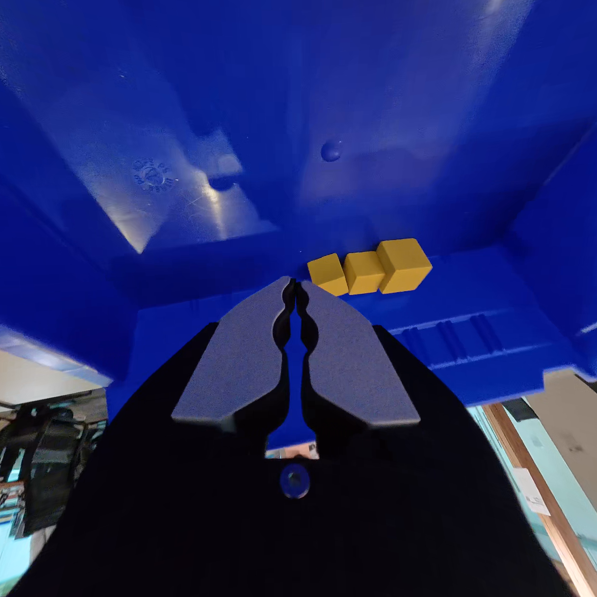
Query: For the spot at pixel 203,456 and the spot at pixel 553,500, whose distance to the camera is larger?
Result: spot at pixel 553,500
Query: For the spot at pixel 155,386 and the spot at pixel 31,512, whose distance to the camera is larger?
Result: spot at pixel 31,512
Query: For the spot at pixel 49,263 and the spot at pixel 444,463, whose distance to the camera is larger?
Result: spot at pixel 49,263
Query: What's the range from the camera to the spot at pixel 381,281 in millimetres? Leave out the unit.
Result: 172
